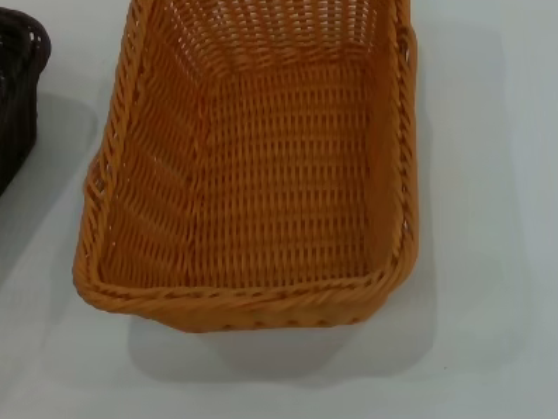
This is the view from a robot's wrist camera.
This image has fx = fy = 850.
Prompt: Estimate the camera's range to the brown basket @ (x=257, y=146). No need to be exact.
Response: Somewhere near 60 centimeters.

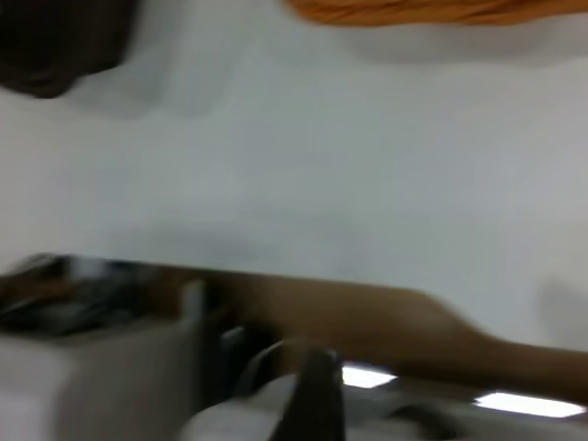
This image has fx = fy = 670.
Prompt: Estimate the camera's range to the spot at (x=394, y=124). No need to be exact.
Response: Somewhere near 43 centimeters.

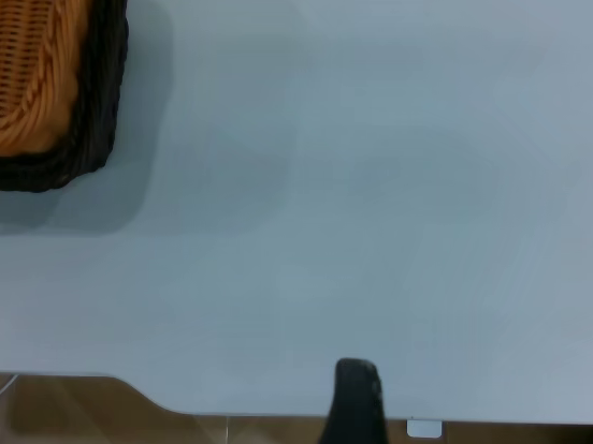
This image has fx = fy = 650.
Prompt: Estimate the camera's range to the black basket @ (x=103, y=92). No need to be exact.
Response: Somewhere near 40 centimeters.

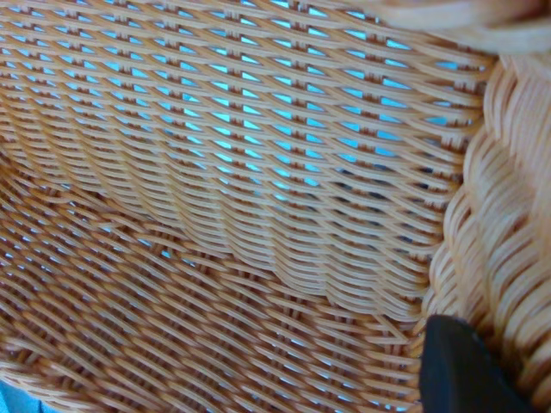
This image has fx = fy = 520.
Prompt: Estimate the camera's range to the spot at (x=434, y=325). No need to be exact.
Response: Somewhere near 12 centimeters.

